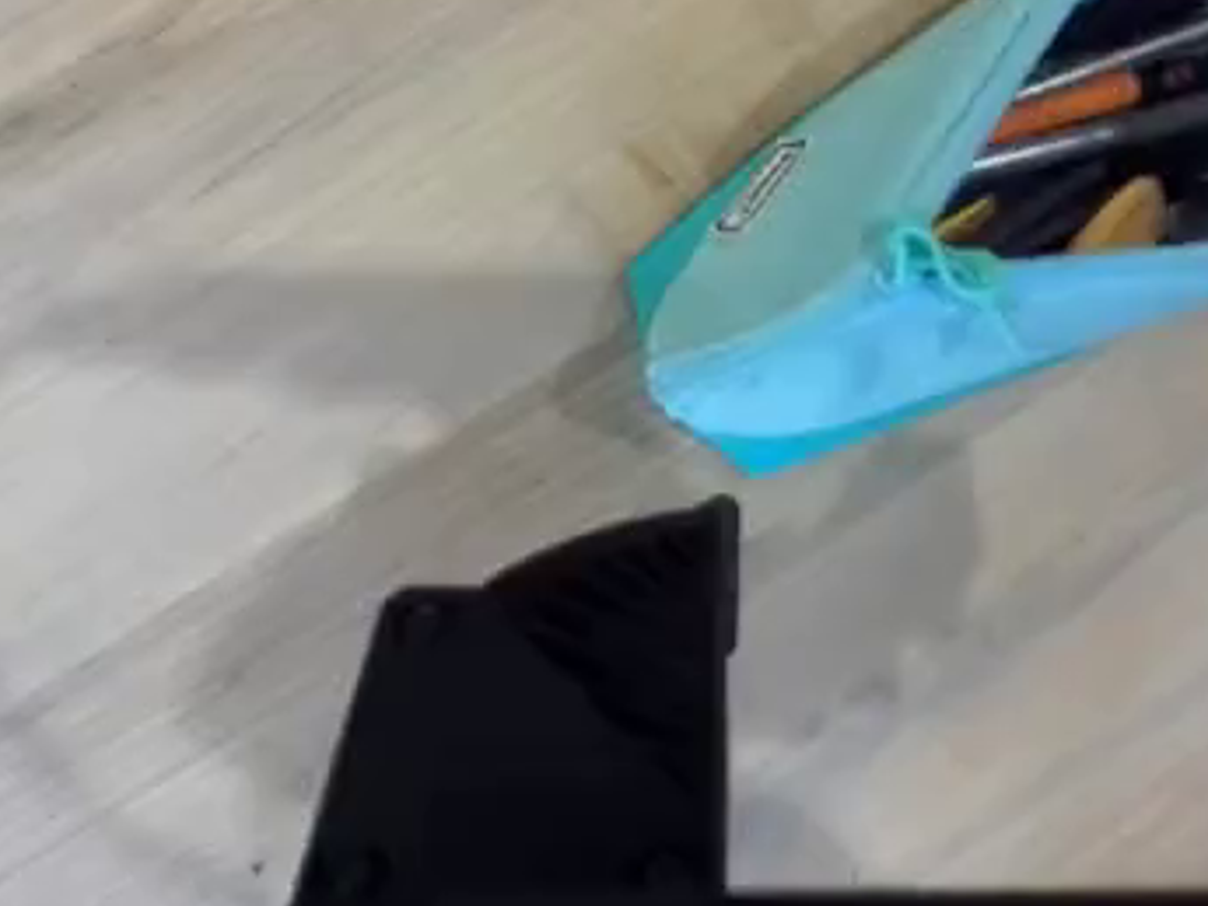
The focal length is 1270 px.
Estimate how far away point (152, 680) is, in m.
0.354
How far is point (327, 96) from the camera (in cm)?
36.2
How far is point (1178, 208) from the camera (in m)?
0.405
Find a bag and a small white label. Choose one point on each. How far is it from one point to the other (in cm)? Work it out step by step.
Bag: pixel (831, 316), depth: about 31.0 cm
Small white label: pixel (786, 159), depth: about 35.6 cm
Gap across the image: about 5.0 cm
Depth gap = 35.6 - 31.0 = 4.6 cm
Straight-line distance = sqrt(gap across the image^2 + depth gap^2) = sqrt(5.0^2 + 4.6^2) = 6.8 cm
